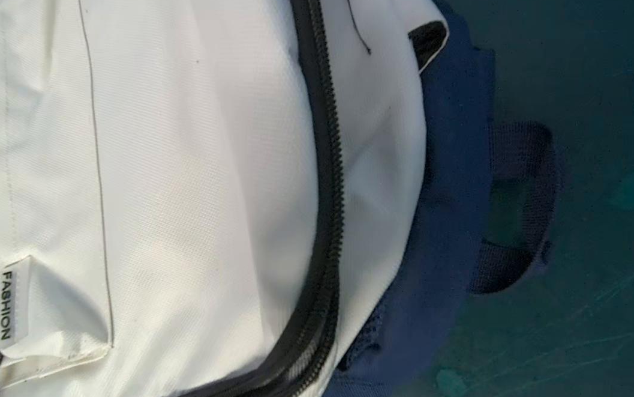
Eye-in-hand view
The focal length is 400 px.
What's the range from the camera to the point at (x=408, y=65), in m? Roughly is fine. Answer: 0.15 meters.
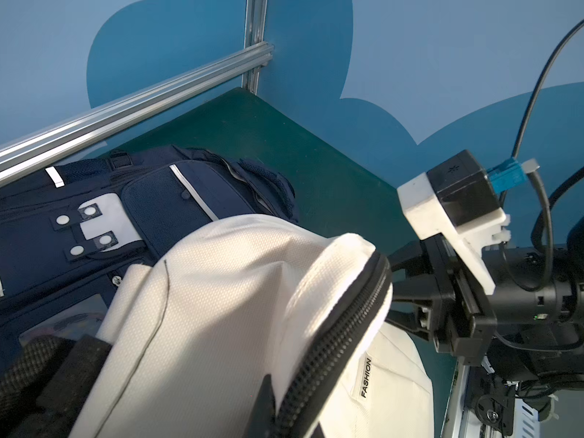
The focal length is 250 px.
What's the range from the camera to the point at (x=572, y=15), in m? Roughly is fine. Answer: 0.37 meters.
